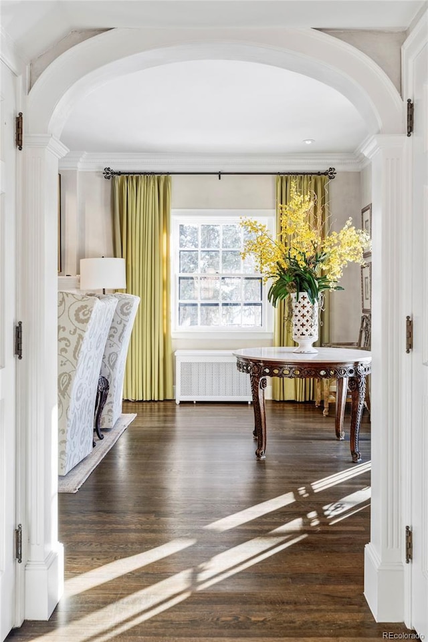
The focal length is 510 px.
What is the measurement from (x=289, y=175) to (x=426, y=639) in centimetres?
513

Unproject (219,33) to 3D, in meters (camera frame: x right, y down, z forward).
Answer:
(0.02, -1.08, 1.92)

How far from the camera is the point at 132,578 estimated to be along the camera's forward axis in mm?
2166

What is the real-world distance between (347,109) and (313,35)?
113 inches

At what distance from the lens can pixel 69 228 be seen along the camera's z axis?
236 inches

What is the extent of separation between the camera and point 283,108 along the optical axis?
4523mm

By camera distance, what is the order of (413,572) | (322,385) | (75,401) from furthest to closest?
1. (322,385)
2. (75,401)
3. (413,572)

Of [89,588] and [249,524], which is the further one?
[249,524]

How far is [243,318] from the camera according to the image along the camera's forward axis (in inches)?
247

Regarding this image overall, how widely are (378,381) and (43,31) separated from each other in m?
1.77

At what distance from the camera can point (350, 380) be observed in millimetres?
3697

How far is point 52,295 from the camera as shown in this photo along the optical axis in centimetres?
200

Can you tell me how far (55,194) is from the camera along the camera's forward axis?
6.73ft

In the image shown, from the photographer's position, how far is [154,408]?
18.6 ft

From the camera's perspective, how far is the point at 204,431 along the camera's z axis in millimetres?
4648

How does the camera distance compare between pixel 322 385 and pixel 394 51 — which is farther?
pixel 322 385

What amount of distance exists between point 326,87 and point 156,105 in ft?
4.78

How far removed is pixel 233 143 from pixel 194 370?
8.37 ft

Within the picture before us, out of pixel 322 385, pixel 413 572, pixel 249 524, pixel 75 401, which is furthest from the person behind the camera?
pixel 322 385

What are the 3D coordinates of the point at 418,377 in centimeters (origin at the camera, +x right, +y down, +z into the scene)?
(72, 20, 180)

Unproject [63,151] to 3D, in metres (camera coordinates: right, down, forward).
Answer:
(-0.61, -0.69, 2.08)

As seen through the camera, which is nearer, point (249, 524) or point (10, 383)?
point (10, 383)

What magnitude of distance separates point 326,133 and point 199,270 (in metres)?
2.14
